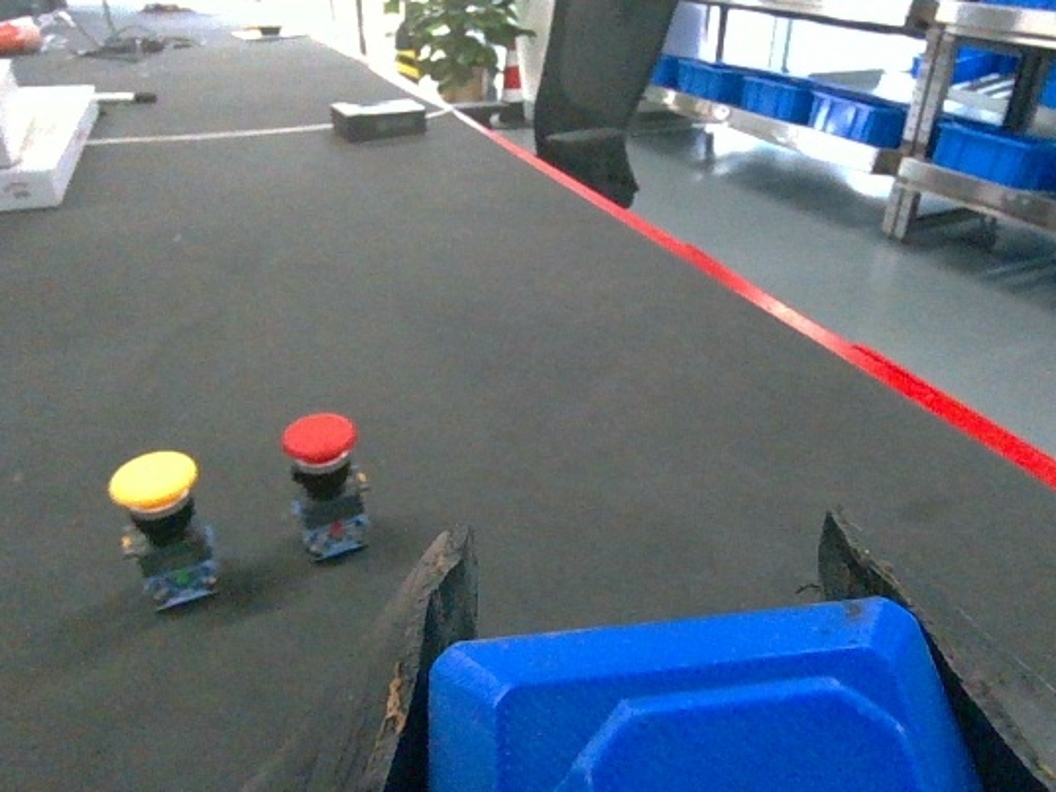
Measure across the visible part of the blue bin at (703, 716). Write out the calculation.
Actual span ~ 4.4 cm
Edges: (429, 716), (952, 716)
Span in pixels = 952 - 429 = 523 px
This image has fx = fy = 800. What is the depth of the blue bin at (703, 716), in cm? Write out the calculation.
Distance = focal length * actual span / span in pixels = 800 * 4.4 / 523 = 6.7 cm
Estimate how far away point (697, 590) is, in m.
0.44
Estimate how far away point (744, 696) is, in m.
0.06
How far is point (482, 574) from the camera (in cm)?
44.1
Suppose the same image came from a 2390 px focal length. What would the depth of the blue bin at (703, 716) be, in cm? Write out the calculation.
Distance = focal length * actual span / span in pixels = 2390 * 4.4 / 523 = 20.1 cm
